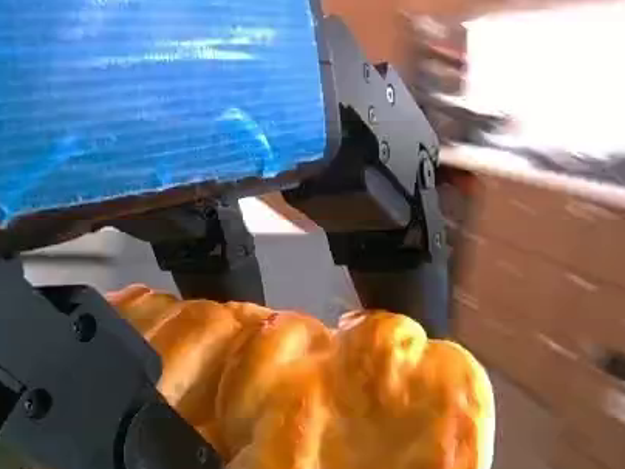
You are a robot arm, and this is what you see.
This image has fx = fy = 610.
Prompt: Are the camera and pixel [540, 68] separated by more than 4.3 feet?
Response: Yes.

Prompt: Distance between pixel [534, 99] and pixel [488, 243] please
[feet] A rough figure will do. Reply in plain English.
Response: Roughly 2 feet in a straight line.

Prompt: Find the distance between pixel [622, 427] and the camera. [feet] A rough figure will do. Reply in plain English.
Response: Around 6 feet.

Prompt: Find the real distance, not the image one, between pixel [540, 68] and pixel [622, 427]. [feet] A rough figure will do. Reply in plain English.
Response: That's roughly 5 feet.

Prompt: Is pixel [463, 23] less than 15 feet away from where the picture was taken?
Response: Yes.

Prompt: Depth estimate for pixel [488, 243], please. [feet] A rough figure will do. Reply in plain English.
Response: Depth: 8 feet.

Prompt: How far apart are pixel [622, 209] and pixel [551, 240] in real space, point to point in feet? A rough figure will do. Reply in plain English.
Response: About 1 foot.

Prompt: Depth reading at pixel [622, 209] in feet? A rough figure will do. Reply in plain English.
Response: Looks like 6 feet.

